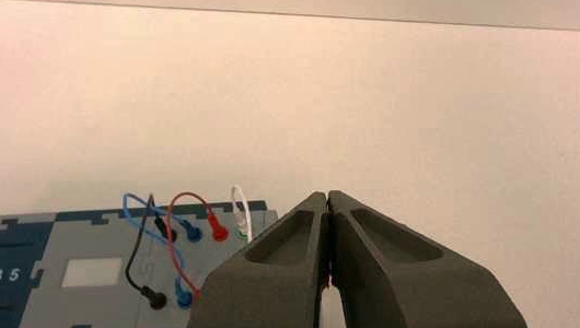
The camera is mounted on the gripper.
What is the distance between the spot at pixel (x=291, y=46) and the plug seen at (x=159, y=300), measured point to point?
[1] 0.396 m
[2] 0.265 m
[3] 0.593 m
1
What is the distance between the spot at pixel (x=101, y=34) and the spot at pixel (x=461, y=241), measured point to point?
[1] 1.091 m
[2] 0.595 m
2
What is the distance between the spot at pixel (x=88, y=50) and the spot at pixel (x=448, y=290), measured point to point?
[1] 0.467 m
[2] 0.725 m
2
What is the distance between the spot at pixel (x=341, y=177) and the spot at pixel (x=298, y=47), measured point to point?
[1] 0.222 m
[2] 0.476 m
1
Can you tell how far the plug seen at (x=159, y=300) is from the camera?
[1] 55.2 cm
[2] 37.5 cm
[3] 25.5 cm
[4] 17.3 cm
2
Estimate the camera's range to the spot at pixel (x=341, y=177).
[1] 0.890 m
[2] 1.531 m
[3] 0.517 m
3
